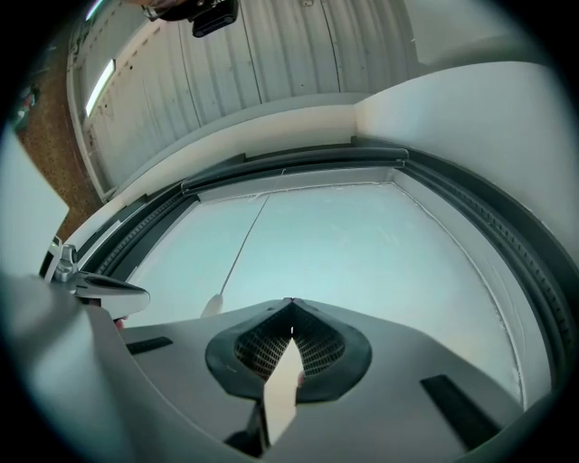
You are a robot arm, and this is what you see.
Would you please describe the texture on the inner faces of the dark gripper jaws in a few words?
A fine, grid-like mesh

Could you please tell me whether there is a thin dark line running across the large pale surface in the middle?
Yes, a thin dark line runs across the pale surface.

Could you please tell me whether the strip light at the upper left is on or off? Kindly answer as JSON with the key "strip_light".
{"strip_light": "on"}

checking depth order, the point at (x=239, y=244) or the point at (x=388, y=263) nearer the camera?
the point at (x=388, y=263)

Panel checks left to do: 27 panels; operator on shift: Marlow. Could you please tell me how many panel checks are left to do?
There are 27 panels left to check.

